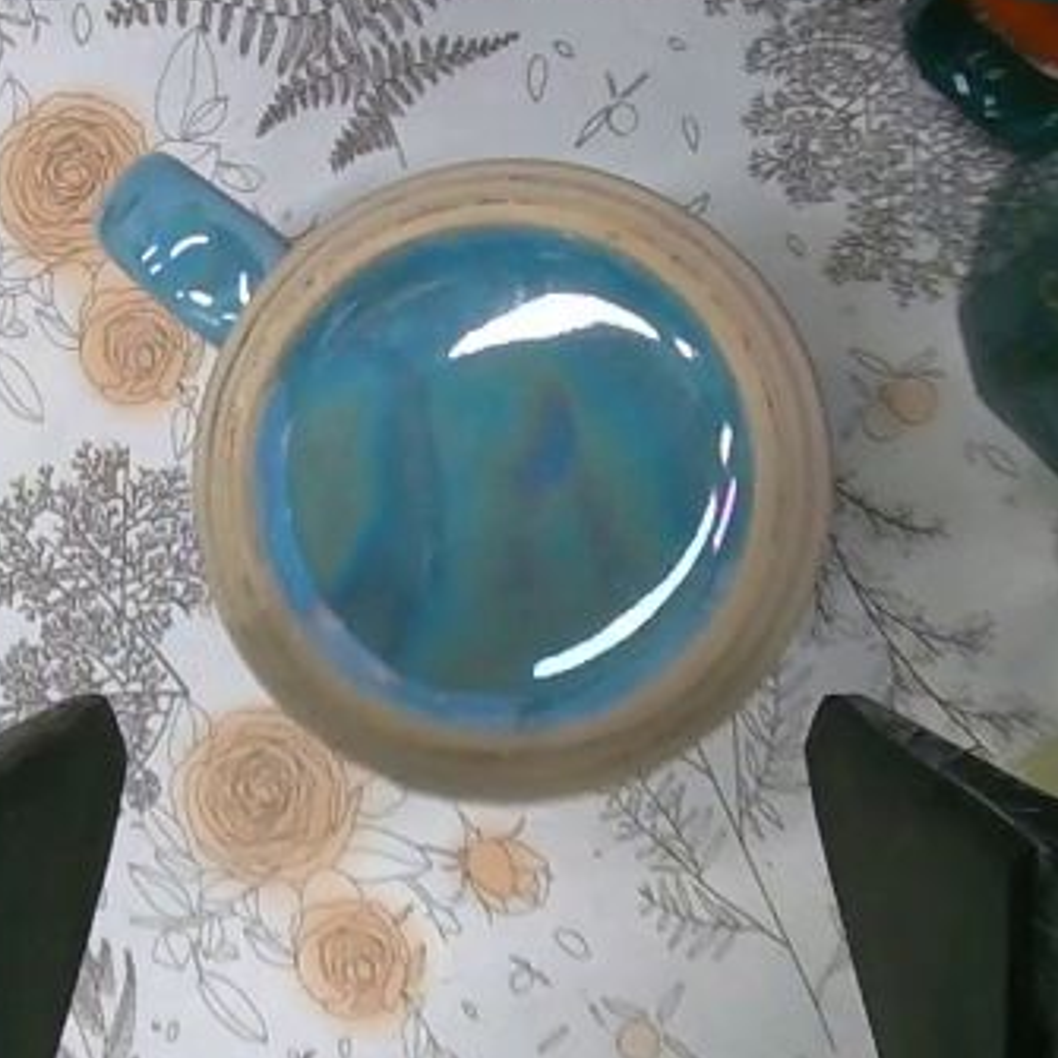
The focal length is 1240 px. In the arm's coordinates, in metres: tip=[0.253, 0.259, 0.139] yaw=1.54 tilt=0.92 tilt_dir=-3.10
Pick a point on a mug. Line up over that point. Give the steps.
Mug: pixel (510, 462)
Spot straight below the gripper: (461, 728)
Gap right in the image ≈ 0.006 m
Gap up in the image ≈ 0.034 m
Image right, in the arm's axes = (cos(yaw), sin(yaw)) = (cos(1.54), sin(1.54)) = (0.031, 1.000)
Image up, in the arm's axes = (-sin(yaw), cos(yaw)) = (-1.000, 0.031)
Move = gap right × image right + gap up × image up = 0.006 × (0.031, 1.000) + 0.034 × (-1.000, 0.031) = (-0.034, 0.007) m
Target = tip + move = (0.253, 0.259) + (-0.034, 0.007) = (0.219, 0.266) m
Distance to move = √((-0.034)² + 0.007²) = 0.035 m
Already lined up (within 0.02 m)? 0.035 ≥ 0.02, so no
